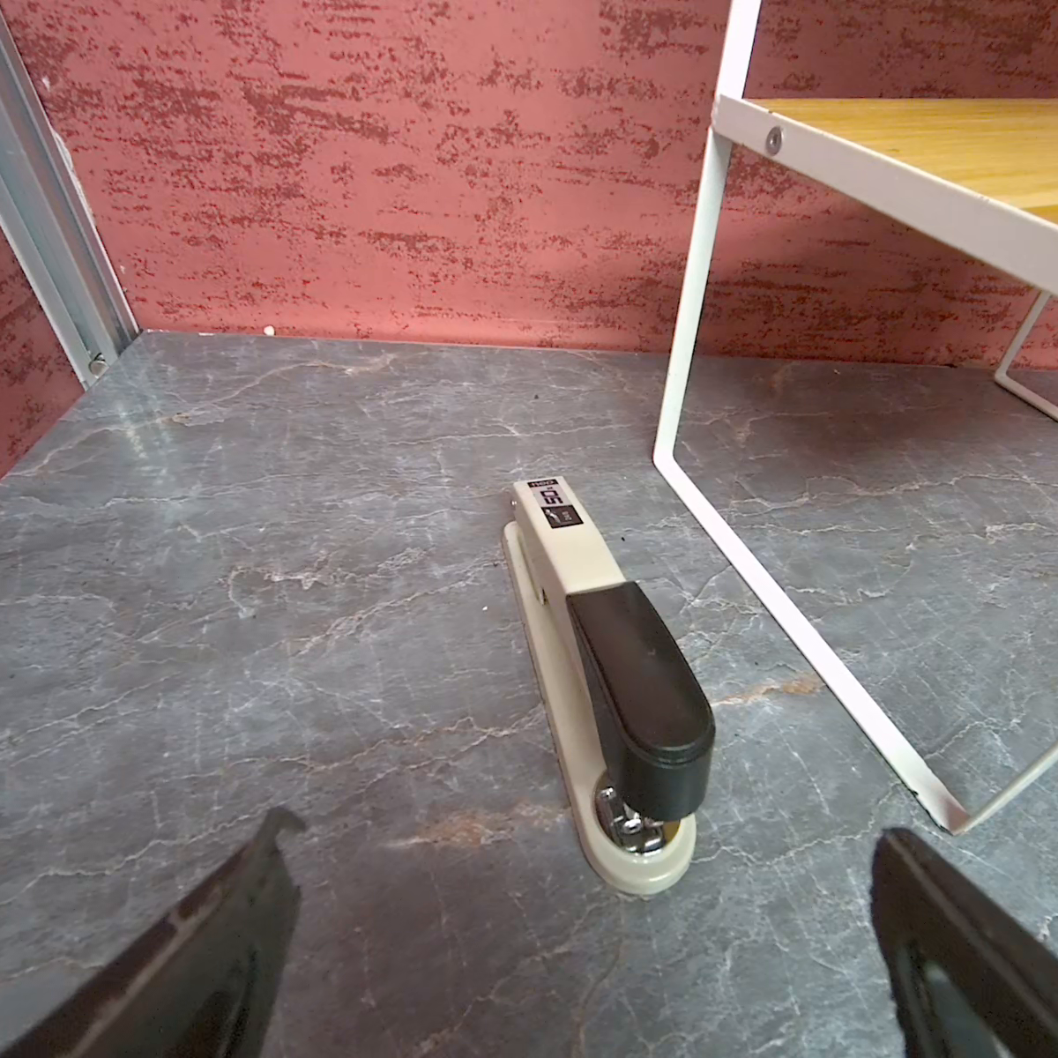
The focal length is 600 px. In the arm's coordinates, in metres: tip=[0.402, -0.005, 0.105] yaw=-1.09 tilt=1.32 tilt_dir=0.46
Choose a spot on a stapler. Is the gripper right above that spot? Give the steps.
Stapler: at (610, 677)
Where the gripper would land: (551, 1016)
Error right in the image ~ 0.012 m
Error up in the image ~ 0.059 m
Image right, in the arm's axes = (cos(yaw), sin(yaw)) = (cos(-1.09), sin(-1.09)) = (0.462, -0.887)
Image up, in the arm's axes = (-sin(yaw), cos(yaw)) = (0.887, 0.462)
Move = error right * image right + error up * image up = 0.012 * (0.462, -0.887) + 0.059 * (0.887, 0.462) = (0.058, 0.017) m
Goal = tip + move = (0.402, -0.005) + (0.058, 0.017) = (0.460, 0.012) m
Distance to move = sqrt(0.058**2 + 0.017**2) = 0.060 m
Lined up (within 0.02 m)? 0.060 >= 0.02, so no
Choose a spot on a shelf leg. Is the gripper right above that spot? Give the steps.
Shelf leg: at (793, 627)
Where the gripper would land: (551, 1016)
Error right in the image ~ 0.100 m
Error up in the image ~ 0.127 m
Image right, in the arm's axes = (cos(yaw), sin(yaw)) = (cos(-1.09), sin(-1.09)) = (0.462, -0.887)
Image up, in the arm's axes = (-sin(yaw), cos(yaw)) = (0.887, 0.462)
Move = error right * image right + error up * image up = 0.100 * (0.462, -0.887) + 0.127 * (0.887, 0.462) = (0.159, -0.030) m
Goal = tip + move = (0.402, -0.005) + (0.159, -0.030) = (0.561, -0.035) m
Distance to move = sqrt(0.159**2 + (-0.030)**2) = 0.162 m
Lined up (within 0.02 m)? 0.162 >= 0.02, so no
